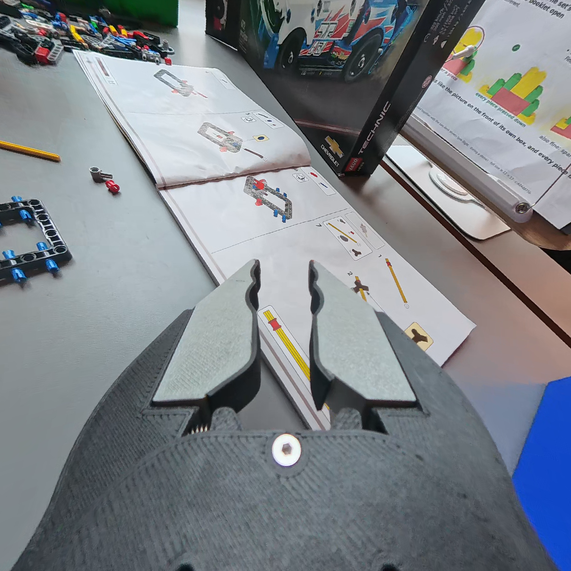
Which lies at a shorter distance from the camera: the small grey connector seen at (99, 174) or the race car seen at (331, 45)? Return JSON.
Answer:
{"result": "small grey connector"}
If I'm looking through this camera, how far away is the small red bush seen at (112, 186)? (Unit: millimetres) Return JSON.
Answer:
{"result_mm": 203}
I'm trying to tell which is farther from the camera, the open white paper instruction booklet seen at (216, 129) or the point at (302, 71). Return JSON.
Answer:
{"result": "point at (302, 71)"}
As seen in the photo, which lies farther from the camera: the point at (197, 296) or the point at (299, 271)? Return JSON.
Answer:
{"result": "point at (299, 271)"}
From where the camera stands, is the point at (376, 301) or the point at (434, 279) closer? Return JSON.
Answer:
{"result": "point at (376, 301)"}
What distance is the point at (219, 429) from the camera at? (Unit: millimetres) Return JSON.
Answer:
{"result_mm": 56}
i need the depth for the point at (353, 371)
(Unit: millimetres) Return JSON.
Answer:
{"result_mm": 71}
